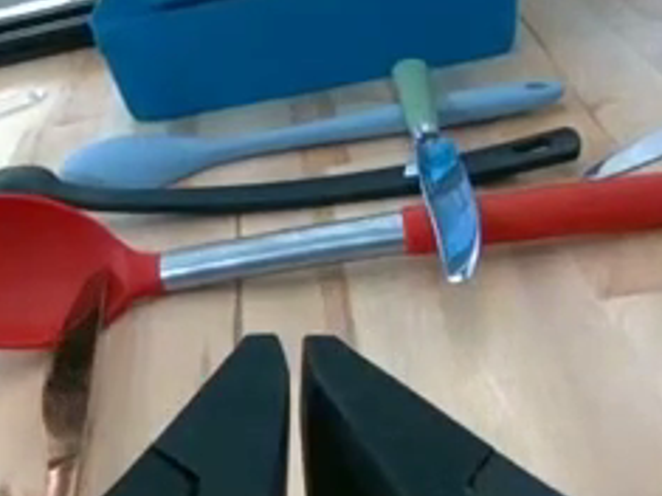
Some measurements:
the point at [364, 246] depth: 15 inches
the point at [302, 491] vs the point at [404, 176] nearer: the point at [302, 491]
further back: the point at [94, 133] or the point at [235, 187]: the point at [94, 133]
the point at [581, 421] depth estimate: 12 inches
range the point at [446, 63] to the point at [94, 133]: 9 inches
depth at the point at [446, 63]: 21 inches
